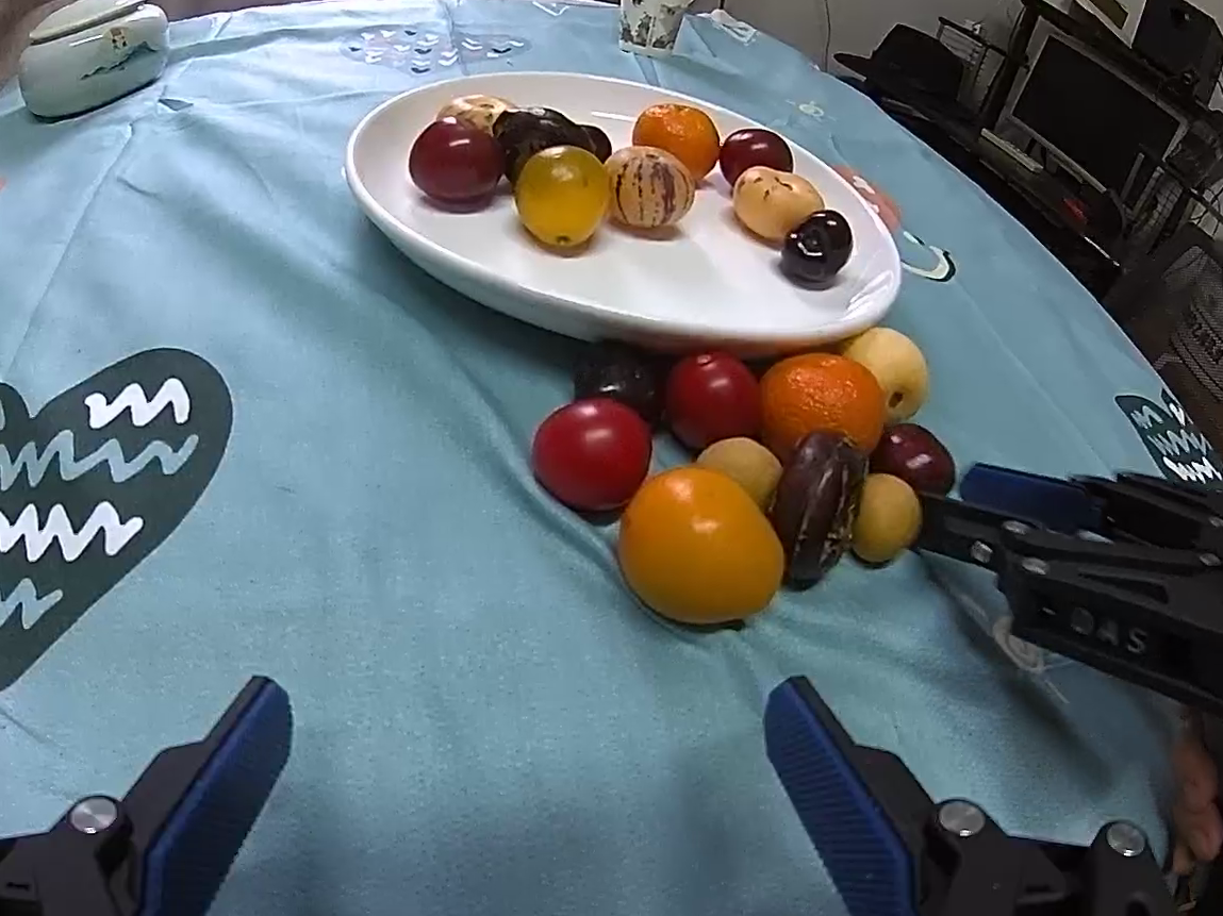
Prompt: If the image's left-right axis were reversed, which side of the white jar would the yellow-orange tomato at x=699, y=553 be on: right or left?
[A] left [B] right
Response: A

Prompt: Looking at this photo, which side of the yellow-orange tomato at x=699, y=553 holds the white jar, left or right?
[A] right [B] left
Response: B

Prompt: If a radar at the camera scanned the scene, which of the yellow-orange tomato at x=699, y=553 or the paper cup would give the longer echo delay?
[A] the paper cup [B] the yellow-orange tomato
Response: A

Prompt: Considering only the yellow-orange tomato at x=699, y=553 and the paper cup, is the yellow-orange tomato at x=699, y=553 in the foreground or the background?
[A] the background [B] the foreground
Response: B

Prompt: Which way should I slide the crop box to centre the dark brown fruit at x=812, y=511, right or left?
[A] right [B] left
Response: A

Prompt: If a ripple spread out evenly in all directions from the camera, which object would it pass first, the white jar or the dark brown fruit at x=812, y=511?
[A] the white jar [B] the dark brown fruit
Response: B

